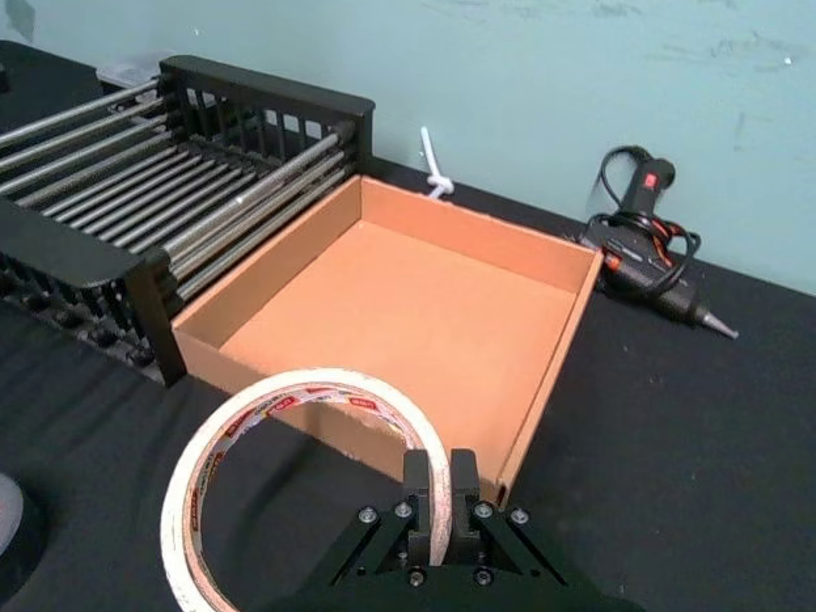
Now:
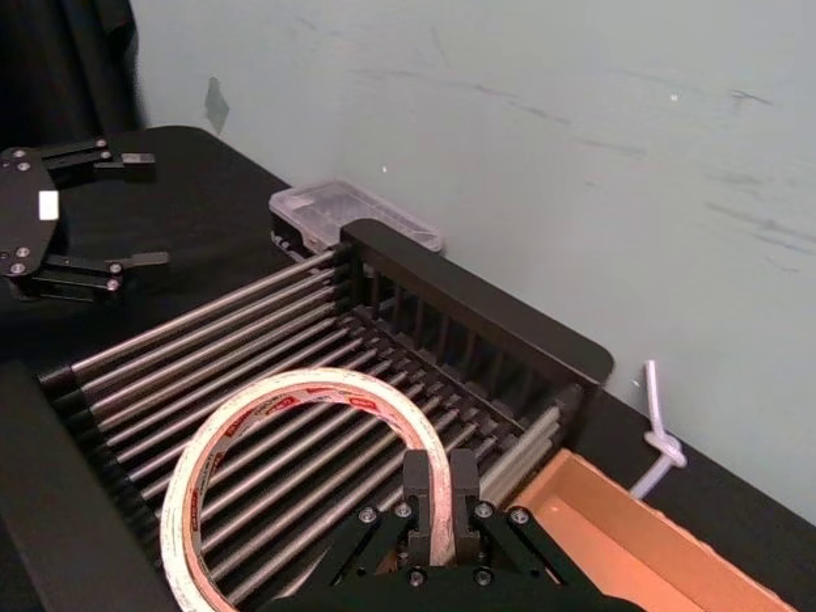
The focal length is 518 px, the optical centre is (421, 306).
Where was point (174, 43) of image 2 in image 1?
out of view
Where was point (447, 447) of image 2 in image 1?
[276, 203]
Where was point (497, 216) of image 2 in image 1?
[293, 45]
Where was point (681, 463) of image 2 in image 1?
[451, 189]
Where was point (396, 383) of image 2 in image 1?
[233, 178]
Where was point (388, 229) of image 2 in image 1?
[201, 59]
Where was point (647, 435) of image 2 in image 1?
[428, 178]
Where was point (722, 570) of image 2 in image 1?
[458, 215]
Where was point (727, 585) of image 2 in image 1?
[464, 225]
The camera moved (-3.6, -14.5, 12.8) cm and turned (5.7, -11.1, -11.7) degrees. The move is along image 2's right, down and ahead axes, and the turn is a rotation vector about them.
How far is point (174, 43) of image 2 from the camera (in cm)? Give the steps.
Match in image 1: out of view, so can't triangulate
Estimated depth ≈ 72.3 cm
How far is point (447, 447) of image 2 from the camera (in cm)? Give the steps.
Match in image 1: (276, 203)
Lens distortion: small
Without the rotation = (276, 203) rotated by (-5.7, 11.1, 11.7) degrees = (398, 242)
Parallax in y = 242 − 447 = -205 px
Pixels from centre = 242 − 306 = -64 px
Depth = (focal length × move down − pixels from centre × move ahead) ÷ parallax = (518 × (-14.5) − (-64) × 12.8) ÷ (-205) = (-7511 − (-819.2)) ÷ (-205) = -6691.8 ÷ (-205) = 32.6 cm
